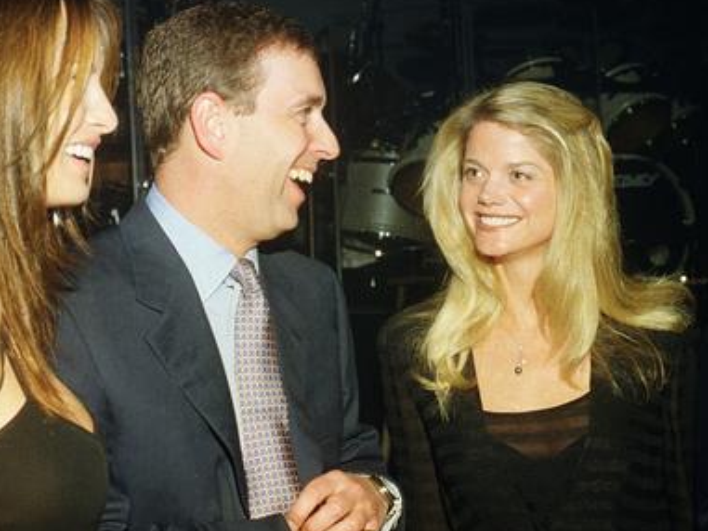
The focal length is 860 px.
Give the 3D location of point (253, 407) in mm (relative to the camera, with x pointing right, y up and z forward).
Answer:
(-235, -335, 2060)

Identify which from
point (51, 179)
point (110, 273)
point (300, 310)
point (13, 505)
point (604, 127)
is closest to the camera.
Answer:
point (13, 505)

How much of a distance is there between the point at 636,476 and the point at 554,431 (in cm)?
23

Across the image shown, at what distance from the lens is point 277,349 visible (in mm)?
2218

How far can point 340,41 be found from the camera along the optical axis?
7808mm

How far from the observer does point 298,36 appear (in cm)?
241

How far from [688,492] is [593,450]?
28 cm

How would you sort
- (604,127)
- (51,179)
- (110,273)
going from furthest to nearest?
1. (604,127)
2. (110,273)
3. (51,179)

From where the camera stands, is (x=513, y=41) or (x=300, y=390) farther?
(x=513, y=41)

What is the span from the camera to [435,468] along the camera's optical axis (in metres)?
2.39

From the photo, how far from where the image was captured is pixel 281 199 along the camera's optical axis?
2331 mm

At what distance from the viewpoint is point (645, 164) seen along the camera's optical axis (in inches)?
280

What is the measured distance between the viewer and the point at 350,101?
7820 mm

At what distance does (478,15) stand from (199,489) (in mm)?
7231

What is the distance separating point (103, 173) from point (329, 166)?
2.05m

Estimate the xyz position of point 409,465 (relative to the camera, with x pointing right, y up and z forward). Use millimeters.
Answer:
(158, -560, 2425)

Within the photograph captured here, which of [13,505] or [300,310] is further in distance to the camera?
[300,310]

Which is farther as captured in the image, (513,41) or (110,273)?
(513,41)

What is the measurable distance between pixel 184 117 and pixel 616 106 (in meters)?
5.72

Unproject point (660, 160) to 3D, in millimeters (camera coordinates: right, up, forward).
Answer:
(2890, 989, 7902)

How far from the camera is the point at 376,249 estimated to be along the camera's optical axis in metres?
8.57

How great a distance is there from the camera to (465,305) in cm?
262

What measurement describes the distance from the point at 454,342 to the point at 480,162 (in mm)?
548
